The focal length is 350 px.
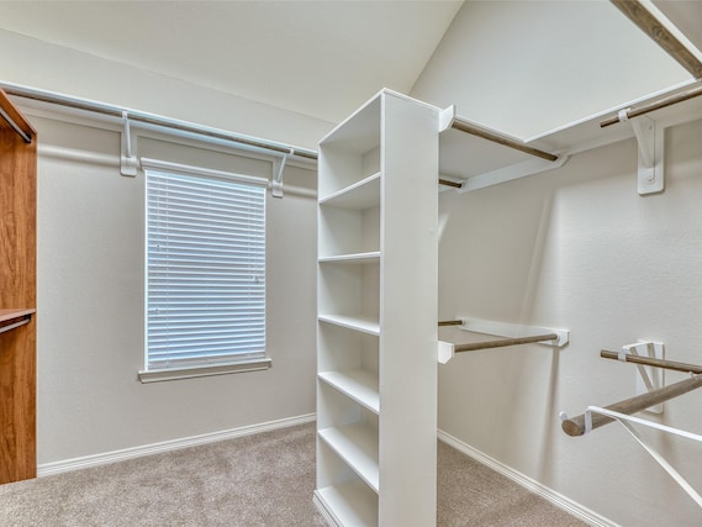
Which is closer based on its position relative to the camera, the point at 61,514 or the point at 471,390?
the point at 61,514

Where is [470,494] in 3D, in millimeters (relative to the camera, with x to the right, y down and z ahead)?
(637, 1238, 1893)

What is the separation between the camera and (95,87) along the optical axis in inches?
80.1

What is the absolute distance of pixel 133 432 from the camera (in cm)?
215

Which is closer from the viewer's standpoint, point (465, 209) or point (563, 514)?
point (563, 514)

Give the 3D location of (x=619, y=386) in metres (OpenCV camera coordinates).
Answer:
(1.21, 0.56, 1.62)

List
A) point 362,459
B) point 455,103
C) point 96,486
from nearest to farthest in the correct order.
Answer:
point 362,459 → point 96,486 → point 455,103

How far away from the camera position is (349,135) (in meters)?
1.73

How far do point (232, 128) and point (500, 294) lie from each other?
212 centimetres

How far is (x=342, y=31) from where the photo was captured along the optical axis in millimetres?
2357

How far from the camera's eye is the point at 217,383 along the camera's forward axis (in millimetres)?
2422

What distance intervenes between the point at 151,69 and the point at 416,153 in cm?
192

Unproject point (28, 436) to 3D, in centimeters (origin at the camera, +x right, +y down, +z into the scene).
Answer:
(-182, 97, 187)

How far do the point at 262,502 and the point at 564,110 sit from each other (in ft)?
8.45

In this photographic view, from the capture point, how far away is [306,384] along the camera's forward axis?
276cm

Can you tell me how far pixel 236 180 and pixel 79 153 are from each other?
93 cm

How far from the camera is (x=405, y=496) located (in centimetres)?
140

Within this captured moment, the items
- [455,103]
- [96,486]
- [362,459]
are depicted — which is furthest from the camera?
[455,103]

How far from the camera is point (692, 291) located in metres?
1.43

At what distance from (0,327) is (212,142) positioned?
1.56m

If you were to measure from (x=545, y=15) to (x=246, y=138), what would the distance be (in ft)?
6.06

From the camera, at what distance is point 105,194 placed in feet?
6.83

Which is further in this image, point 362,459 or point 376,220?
point 376,220
